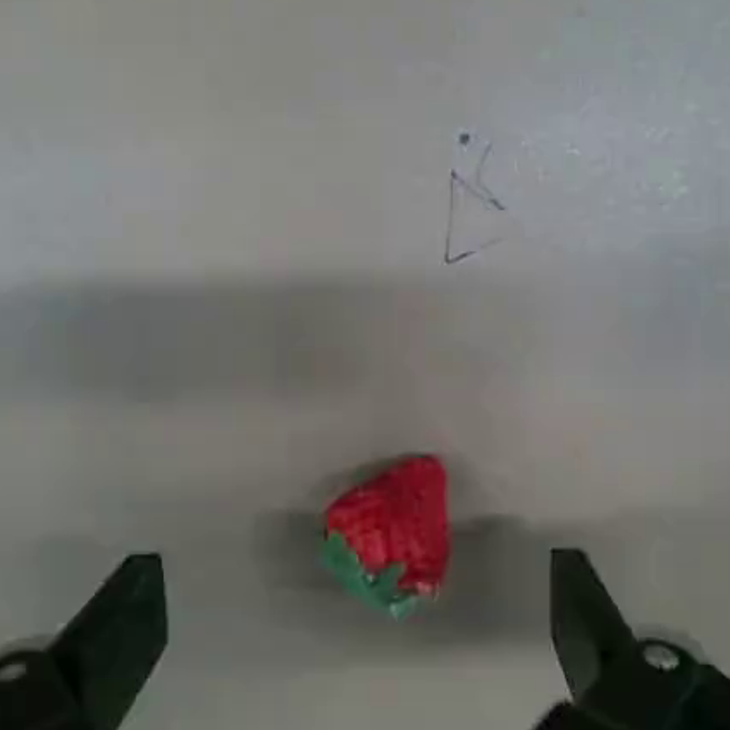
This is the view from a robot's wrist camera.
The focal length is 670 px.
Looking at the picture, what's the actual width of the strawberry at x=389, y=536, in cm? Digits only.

3.0

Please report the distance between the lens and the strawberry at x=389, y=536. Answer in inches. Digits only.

6.0

